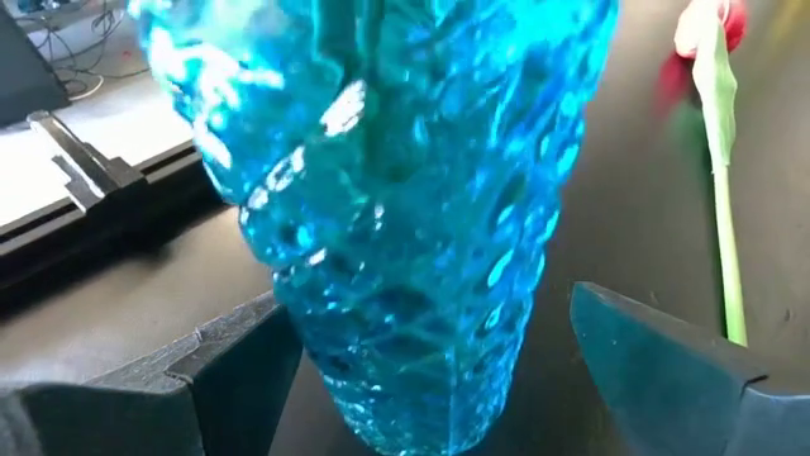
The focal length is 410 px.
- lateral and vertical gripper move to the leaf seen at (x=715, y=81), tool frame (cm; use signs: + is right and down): (+13.7, -5.7)
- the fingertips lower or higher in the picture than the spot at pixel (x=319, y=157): lower
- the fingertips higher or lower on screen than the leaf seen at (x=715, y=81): lower
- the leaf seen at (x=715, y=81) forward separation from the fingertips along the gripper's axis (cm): 11.2
